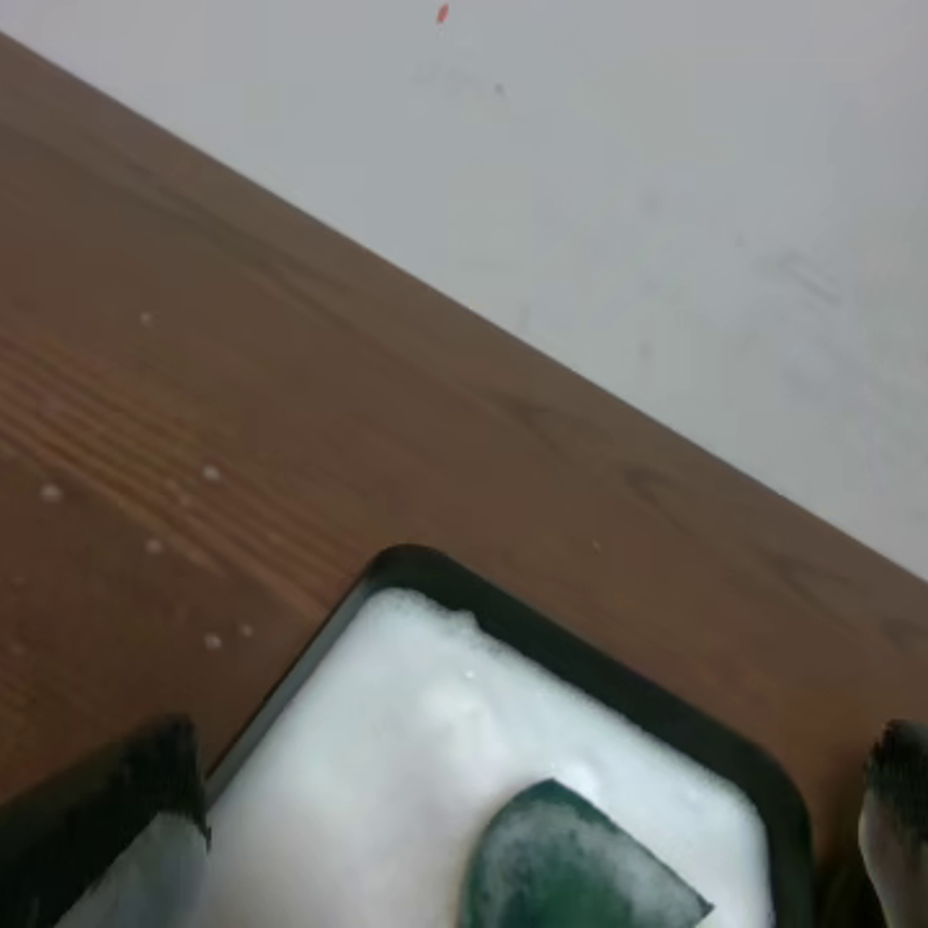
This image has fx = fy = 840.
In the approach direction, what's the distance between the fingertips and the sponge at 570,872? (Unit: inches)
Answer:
3.9
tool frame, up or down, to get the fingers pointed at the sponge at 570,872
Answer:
down
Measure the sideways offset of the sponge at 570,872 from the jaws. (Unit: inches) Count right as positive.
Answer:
0.4
